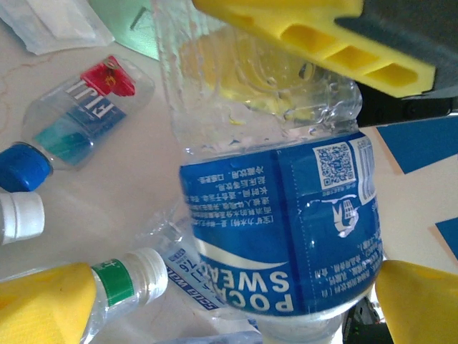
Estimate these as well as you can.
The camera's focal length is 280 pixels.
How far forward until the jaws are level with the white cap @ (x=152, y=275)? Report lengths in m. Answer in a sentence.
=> The gripper's remaining advance to be level with the white cap @ (x=152, y=275) is 0.082 metres.
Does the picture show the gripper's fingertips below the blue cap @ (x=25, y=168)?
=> Yes.
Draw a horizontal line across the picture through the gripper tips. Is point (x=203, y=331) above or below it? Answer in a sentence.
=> In the picture, point (x=203, y=331) is below the gripper tips.
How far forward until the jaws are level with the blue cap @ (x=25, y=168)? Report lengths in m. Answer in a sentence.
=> The gripper's remaining advance to be level with the blue cap @ (x=25, y=168) is 0.093 metres.
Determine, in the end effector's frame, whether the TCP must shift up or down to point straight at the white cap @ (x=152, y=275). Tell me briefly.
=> It's down.
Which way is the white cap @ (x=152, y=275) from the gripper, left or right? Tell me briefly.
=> The white cap @ (x=152, y=275) lies to the gripper's left.
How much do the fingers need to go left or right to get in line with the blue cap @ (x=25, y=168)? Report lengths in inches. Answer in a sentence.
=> The left/right gap between the gripper fingers and the blue cap @ (x=25, y=168) measures 5.3 inches to the left.
